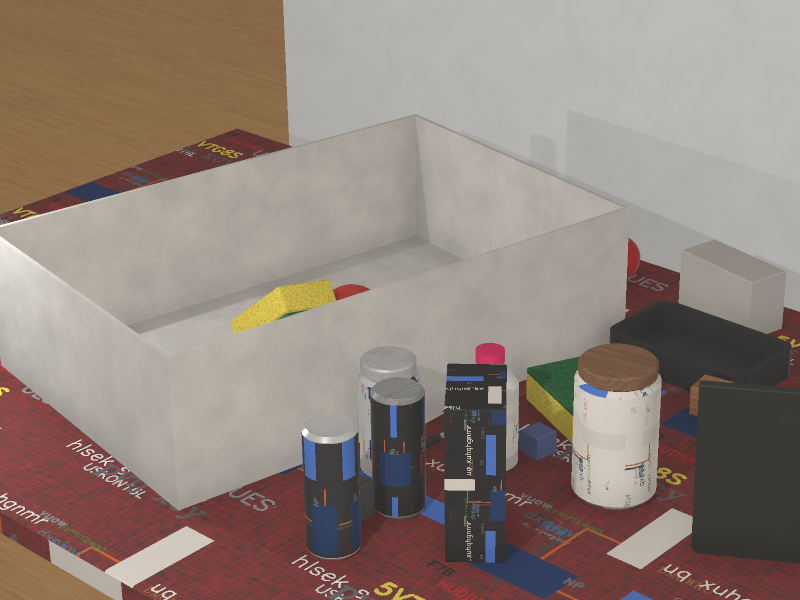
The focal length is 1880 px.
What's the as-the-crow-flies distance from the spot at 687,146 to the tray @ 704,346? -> 0.37 metres
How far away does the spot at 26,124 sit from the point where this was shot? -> 5.22 metres
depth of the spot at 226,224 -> 2.28 metres
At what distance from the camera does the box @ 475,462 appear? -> 1.73 metres
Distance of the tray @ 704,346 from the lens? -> 2.17 metres
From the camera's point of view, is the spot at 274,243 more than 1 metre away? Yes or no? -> yes
